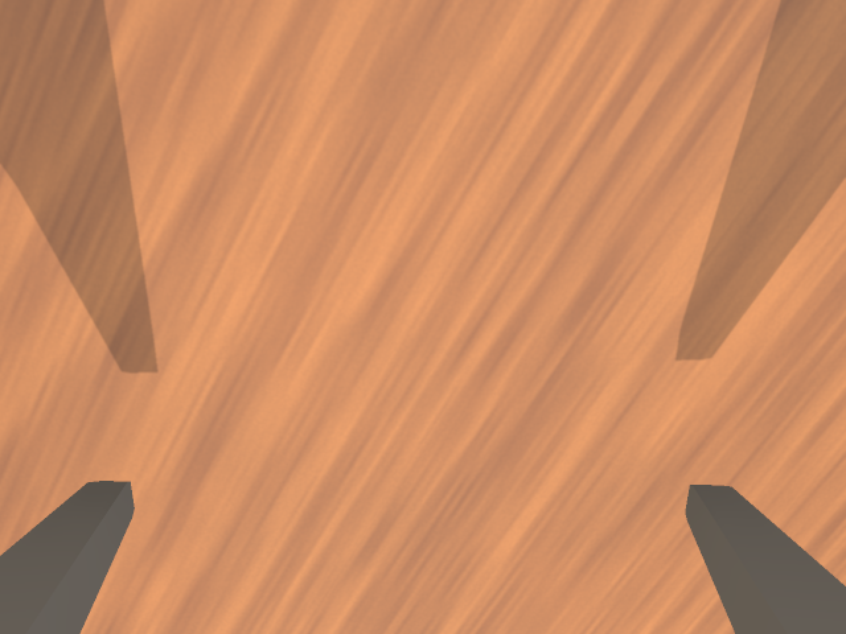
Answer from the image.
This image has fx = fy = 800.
With 0.05 m more along my pointing direction, would I still be short of the spot at column 643, row 432?
(1) No
(2) Yes
Answer:
(1)
I need the approach-axis distance from the fingertips to the spot at column 569, row 77.
(1) 0.07 m
(2) 0.04 m
(3) 0.02 m
Answer:
(3)
left or right of the jaws: the spot at column 212, row 585
(1) left
(2) right
Answer:
(1)
How should I move — left/right, up/down — so the gripper aims at the spot at column 569, row 77?
(1) 0.03 m to the left; 0.06 m up
(2) 0.03 m to the right; 0.06 m up
(3) 0.03 m to the right; 0.06 m down
(4) 0.03 m to the left; 0.06 m down
Answer:
(2)
What vertical offset, in the gripper frame, lies between the spot at column 212, row 585 and the gripper's approach axis?
(1) 0.04 m down
(2) 0.04 m up
Answer:
(1)
left or right to line up w/ the spot at column 643, row 432?
(1) left
(2) right
Answer:
(2)
